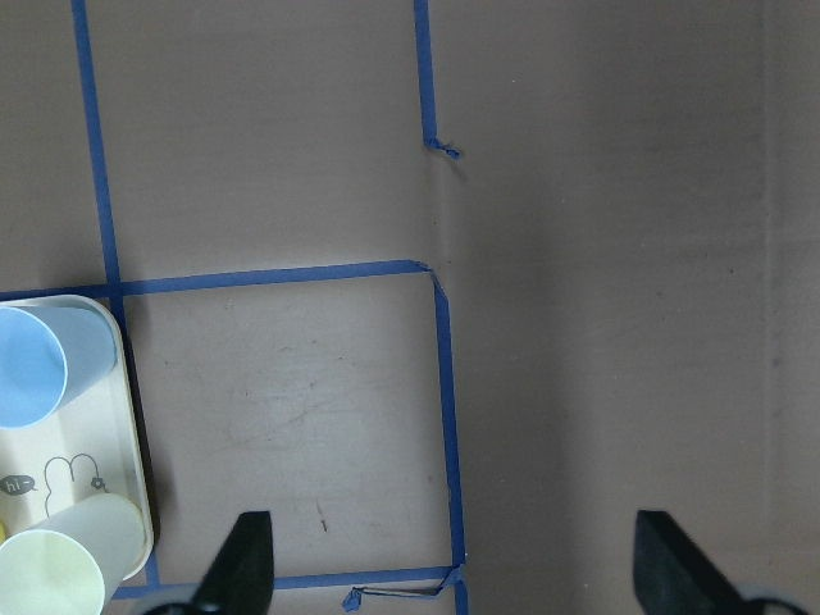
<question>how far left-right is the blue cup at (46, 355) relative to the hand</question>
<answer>28.2 cm left, approximately.</answer>
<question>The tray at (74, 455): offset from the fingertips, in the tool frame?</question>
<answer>The gripper should go 27.2 cm left, 8.5 cm down and 28.7 cm forward.</answer>
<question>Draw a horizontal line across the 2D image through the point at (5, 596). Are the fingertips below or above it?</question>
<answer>In the 2D image, the fingertips are above the point at (5, 596).</answer>
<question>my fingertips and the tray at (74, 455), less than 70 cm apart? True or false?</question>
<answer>true</answer>
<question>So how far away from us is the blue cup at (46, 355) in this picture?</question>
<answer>I'd estimate 43.4 cm.</answer>
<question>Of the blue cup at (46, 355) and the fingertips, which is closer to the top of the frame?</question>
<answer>The blue cup at (46, 355) is closer to the top edge than the fingertips.</answer>
